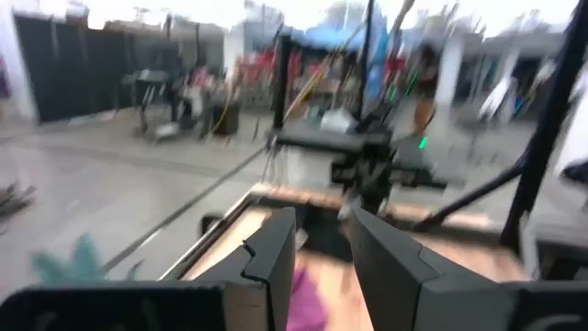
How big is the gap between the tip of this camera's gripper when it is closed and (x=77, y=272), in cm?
37.1

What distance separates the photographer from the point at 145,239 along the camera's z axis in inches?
86.87

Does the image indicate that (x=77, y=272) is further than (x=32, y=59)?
No

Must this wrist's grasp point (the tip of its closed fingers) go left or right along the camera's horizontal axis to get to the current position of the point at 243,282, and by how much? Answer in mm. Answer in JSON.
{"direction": "left", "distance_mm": 20}

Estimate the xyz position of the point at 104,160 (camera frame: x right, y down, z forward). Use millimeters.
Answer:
(-2345, -95, 3599)

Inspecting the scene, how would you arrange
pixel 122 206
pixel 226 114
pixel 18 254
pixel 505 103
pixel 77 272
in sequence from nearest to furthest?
pixel 77 272, pixel 18 254, pixel 122 206, pixel 505 103, pixel 226 114

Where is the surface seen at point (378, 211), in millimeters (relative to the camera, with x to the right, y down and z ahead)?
(234, 122, 845)

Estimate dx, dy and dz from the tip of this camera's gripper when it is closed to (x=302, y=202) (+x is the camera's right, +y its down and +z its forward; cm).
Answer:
(0.9, 8.9, 82.3)

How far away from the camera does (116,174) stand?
3.247 meters

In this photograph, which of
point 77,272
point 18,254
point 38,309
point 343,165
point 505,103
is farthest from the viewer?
point 505,103

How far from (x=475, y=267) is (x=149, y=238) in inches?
85.83

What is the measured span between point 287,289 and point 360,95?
1246mm

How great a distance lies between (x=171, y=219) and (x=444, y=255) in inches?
89.21

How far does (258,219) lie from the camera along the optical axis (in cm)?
85.8

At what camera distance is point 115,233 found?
7.353 ft

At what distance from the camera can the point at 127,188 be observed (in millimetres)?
2938

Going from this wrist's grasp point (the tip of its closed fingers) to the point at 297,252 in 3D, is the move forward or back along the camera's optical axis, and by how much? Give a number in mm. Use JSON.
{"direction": "forward", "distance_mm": 612}

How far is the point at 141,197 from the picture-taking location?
2794 millimetres

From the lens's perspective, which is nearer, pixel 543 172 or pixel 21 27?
pixel 543 172

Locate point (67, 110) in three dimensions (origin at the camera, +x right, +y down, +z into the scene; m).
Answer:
(-3.524, -0.883, 4.526)

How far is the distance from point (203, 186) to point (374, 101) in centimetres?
227.1

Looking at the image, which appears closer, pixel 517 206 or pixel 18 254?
pixel 517 206

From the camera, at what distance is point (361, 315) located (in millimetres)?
549

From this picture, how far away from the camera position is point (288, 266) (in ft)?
0.271

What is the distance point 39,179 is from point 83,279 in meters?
3.580

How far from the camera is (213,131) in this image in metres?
4.729

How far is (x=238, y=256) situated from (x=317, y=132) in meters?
1.226
